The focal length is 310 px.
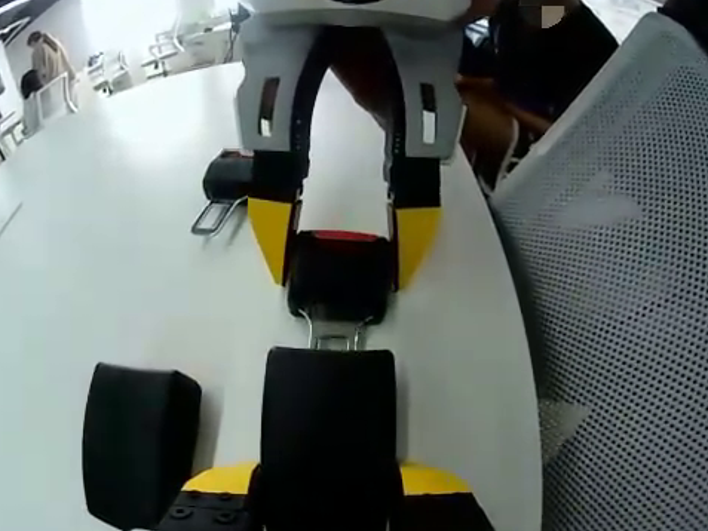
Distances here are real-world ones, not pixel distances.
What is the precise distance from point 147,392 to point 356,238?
4.48 inches

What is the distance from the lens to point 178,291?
15.5 centimetres

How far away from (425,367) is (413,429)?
3.0cm

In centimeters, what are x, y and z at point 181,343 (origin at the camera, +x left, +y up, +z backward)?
(8.5, -3.7, -13.6)

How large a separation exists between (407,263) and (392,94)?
3.21 inches

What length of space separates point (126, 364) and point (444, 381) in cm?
15.9

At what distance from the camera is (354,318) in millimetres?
142

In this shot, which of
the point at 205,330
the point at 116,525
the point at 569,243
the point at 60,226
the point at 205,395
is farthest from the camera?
the point at 60,226

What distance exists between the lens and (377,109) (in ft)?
0.488

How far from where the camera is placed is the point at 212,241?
0.179m

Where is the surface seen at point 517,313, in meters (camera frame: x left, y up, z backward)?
(-0.093, -0.024, -0.161)

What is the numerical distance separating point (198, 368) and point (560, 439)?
7.47 inches

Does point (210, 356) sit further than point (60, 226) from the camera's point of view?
No

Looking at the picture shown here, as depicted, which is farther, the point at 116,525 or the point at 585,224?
the point at 585,224

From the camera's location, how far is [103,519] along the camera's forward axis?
0.196 feet

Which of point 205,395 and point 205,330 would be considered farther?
point 205,330

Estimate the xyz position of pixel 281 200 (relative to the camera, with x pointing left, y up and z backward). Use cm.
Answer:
(3.2, 2.9, -13.5)

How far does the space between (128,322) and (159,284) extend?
0.030m

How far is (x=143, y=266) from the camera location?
16.5 cm

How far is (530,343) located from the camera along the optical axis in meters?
0.167

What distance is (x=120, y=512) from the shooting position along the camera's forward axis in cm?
6.4

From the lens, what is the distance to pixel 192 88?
41.2 centimetres

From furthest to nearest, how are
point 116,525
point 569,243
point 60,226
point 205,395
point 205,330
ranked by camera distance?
point 60,226 > point 569,243 > point 205,330 > point 205,395 > point 116,525
